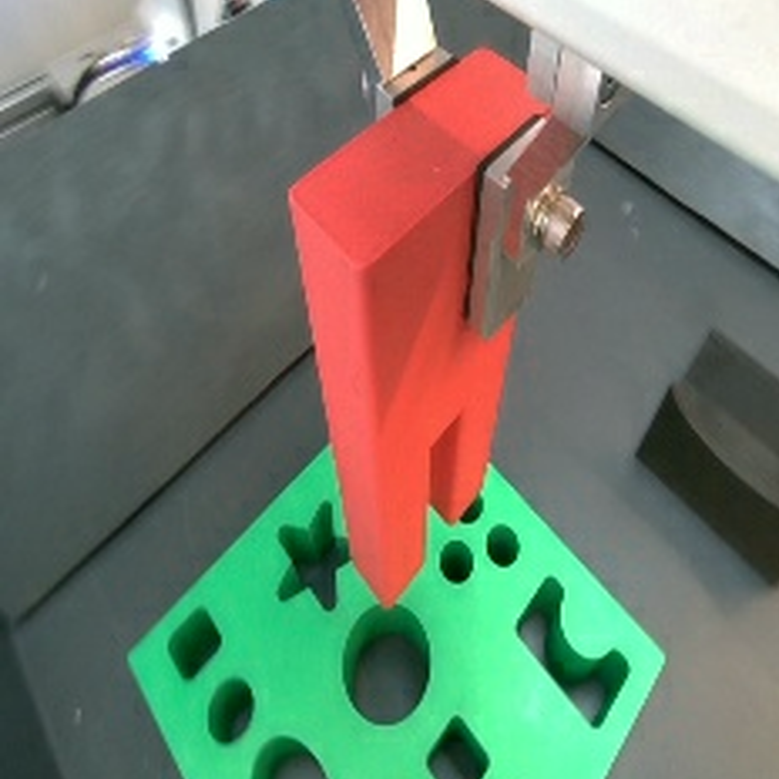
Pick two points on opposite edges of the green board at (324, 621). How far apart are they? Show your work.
Physical span ≈ 29.3 cm
Edge pixels: (156, 621), (636, 621)
Span in the image = 636 - 156 = 480 px
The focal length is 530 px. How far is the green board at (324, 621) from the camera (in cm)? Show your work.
Distance from the camera = focal length × physical span / span in the image = 530 × 29.3 / 480 = 32.4 cm
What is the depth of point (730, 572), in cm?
38.1
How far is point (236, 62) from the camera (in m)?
0.36
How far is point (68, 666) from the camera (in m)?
0.35
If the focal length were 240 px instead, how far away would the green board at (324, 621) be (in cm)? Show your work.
Distance from the camera = focal length × physical span / span in the image = 240 × 29.3 / 480 = 14.7 cm
